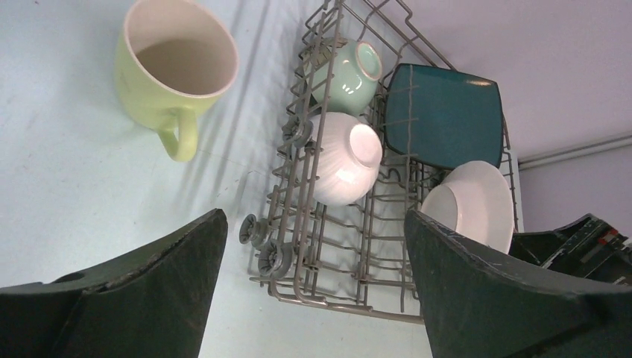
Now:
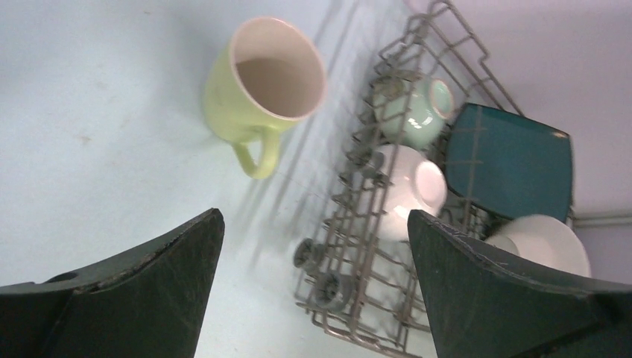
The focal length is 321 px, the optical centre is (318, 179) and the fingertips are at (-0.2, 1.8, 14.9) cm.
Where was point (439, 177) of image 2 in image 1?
[373, 137]
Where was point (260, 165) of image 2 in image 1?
[180, 147]
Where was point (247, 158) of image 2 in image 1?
[174, 143]
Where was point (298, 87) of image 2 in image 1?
[210, 64]
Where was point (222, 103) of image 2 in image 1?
[131, 89]
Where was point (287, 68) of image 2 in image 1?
[196, 46]
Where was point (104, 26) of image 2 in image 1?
out of view
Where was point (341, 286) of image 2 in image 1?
[280, 252]
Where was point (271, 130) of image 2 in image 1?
[186, 111]
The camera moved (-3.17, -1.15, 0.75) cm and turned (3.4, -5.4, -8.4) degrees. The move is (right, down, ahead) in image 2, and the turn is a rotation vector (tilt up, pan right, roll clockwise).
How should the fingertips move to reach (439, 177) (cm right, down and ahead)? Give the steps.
Match in image 1: (373, 137)
Lens distortion: small
Corrected for the turn = (373, 137) rotated by (-3.4, 5.4, 8.4) degrees = (409, 166)
Parallax in x = 409 - 439 = -30 px
Pixels from centre = 409 - 318 = 91 px
Depth = (focal length × move right - pixels from centre × move ahead) / parallax = (321 × (-3.17) - 91 × 0.75) / (-30) = (-1017.57 - 68.25) / (-30) = -1085.82 / (-30) = 36.2 cm
Right of the camera = (x - centre x) × depth / focal length = (439 - 318) × 36.2 / 321 = 13.6 cm
Down from the camera = (y - centre y) × depth / focal length = (177 - 179) × 36.2 / 321 = -0.2 cm
From the fingertips = (right, down, depth) - fingertips = (13.6, -0.2, 36.2) - (-0.2, 1.8, 14.9) = (13.8, -2.0, 21.3) cm
Would closing now pinch that exact spot? no
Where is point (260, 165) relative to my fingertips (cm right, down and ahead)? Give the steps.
Match in image 1: (180, 147)
Lens distortion: small
Corrected for the turn = (180, 147) rotated by (-3.4, 5.4, 8.4) degrees = (220, 150)
Parallax in x = 220 - 260 = -40 px
Pixels from centre = 220 - 318 = -98 px
Depth = (focal length × move right - pixels from centre × move ahead) / parallax = (321 × (-3.17) - (-98) × 0.75) / (-40) = (-1017.57 - (-73.5)) / (-40) = -944.07 / (-40) = 23.6 cm
Right of the camera = (x - centre x) × depth / focal length = (260 - 318) × 23.6 / 321 = -4.3 cm
Down from the camera = (y - centre y) × depth / focal length = (165 - 179) × 23.6 / 321 = -1.0 cm
From the fingertips = (right, down, depth) - fingertips = (-4.3, -1.0, 23.6) - (-0.2, 1.8, 14.9) = (-4.1, -2.8, 8.7) cm
Would closing now pinch that exact spot? no
